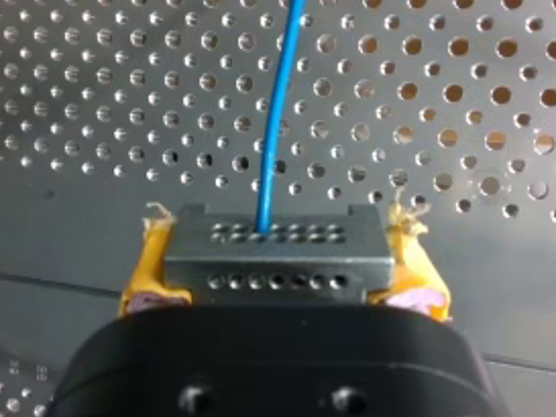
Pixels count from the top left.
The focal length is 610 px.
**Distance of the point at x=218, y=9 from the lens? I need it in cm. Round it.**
roughly 30 cm

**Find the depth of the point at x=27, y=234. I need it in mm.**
roughly 356 mm

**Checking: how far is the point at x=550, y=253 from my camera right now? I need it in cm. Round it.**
roughly 27 cm

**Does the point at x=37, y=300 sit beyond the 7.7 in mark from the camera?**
yes

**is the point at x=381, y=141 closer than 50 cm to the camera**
yes

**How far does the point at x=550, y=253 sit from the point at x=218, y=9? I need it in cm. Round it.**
roughly 19 cm

